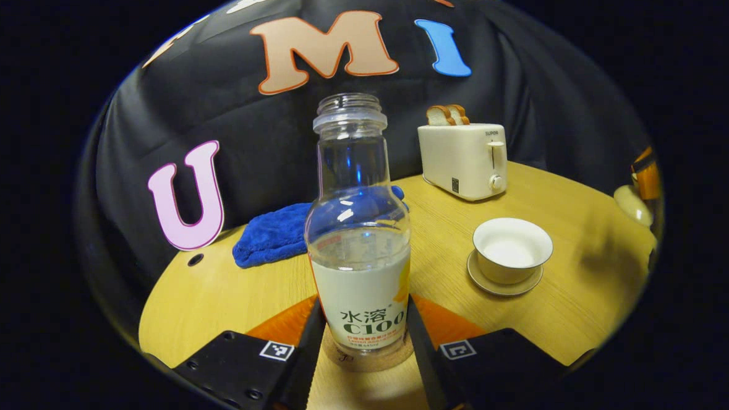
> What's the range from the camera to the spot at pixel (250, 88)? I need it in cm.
31.8
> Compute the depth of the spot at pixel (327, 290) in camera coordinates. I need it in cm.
8.9
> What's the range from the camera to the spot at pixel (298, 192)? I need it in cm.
46.7
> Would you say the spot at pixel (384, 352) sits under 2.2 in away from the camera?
no
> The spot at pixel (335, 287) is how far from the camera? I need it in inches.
3.4
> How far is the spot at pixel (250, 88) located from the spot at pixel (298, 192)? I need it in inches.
12.8
